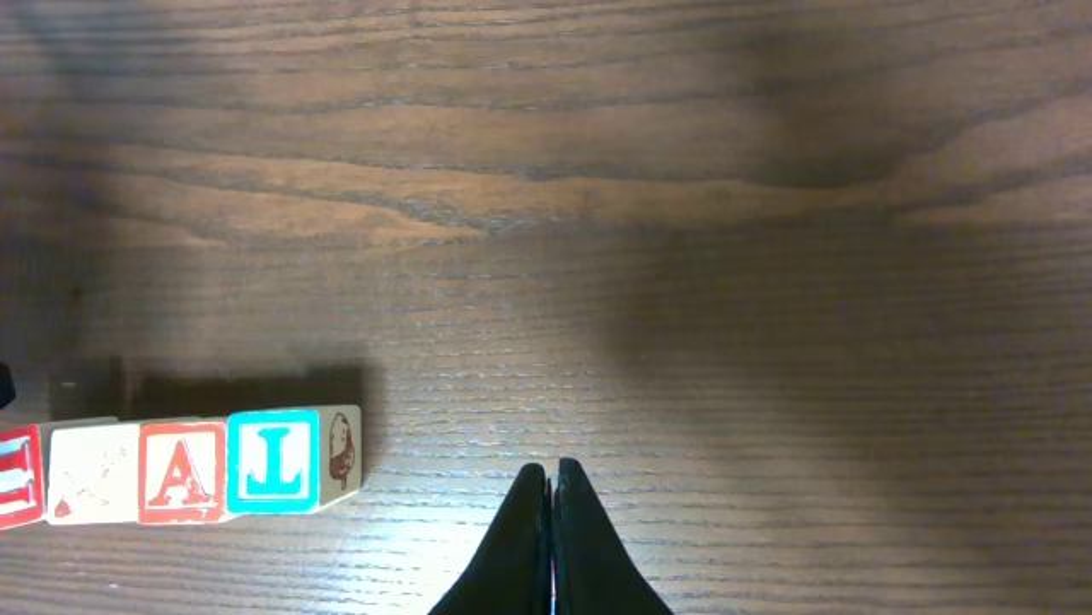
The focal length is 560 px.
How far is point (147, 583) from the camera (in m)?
0.195
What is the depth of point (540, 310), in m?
0.192
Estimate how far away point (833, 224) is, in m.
0.185
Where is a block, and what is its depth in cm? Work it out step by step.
Position in the image: (294, 445)
Endpoints: (294, 409), (294, 513)
Span in pixels = 513 − 409 = 104 px
Physical span ≈ 3.0 cm
Depth = focal length × physical span ÷ span in pixels = 560 × 3.0 ÷ 104 = 16.2 cm
